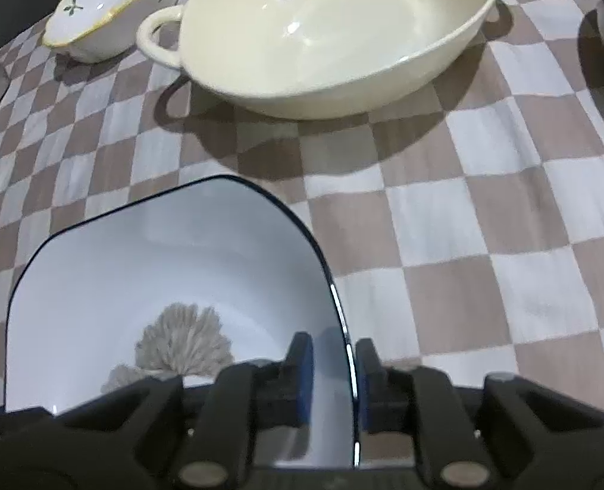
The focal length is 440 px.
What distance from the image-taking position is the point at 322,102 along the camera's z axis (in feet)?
0.605

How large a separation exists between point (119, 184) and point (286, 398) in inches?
8.87

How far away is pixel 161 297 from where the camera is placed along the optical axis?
0.668 ft

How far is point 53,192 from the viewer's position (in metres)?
0.293

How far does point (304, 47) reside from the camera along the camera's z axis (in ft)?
0.862

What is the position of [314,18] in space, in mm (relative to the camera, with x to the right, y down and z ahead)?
(6, -149, 265)

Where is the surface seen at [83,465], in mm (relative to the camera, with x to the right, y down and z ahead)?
(-34, 33, 55)

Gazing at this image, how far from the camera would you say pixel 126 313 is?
0.205 metres

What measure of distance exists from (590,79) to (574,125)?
3.7 cm

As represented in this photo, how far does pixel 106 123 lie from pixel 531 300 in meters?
0.301

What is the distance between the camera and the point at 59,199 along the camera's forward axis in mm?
288

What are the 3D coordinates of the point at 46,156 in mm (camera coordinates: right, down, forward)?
(-211, -73, 316)

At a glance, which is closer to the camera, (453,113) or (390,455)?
(390,455)

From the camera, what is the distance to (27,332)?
0.200 meters

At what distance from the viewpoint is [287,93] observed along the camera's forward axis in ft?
0.579

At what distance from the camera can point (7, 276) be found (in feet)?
0.918

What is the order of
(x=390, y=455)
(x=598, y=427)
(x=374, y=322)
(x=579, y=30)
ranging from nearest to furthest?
(x=598, y=427) → (x=390, y=455) → (x=374, y=322) → (x=579, y=30)

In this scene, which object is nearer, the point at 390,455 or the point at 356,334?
the point at 390,455

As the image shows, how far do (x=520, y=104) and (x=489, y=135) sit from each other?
0.027 metres

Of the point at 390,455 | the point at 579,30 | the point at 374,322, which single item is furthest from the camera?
the point at 579,30

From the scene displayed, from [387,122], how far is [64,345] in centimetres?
20.3

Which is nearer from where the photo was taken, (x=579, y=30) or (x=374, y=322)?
(x=374, y=322)

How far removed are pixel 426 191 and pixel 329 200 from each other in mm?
47
